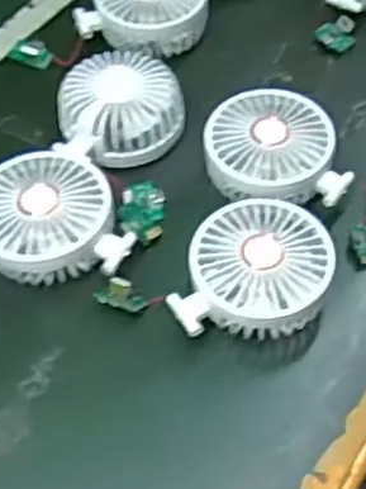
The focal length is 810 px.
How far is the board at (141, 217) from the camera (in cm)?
56.1
